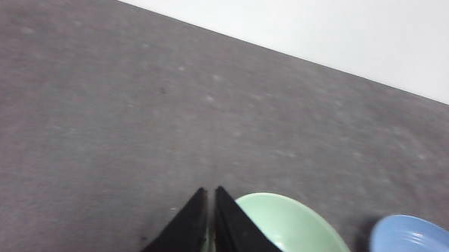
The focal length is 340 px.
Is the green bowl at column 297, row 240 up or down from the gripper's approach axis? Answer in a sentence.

In the gripper frame, pointing straight at the green bowl at column 297, row 240 requires the gripper to move down.

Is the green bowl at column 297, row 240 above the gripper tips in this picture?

No.

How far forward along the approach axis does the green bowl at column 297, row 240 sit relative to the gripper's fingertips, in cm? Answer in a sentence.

Along where the gripper points, the separation between its tips and the green bowl at column 297, row 240 is 18.1 centimeters.

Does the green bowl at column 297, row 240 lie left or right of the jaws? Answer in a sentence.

Relative to my fingers, the green bowl at column 297, row 240 is on my right.

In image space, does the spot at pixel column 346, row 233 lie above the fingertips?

No.

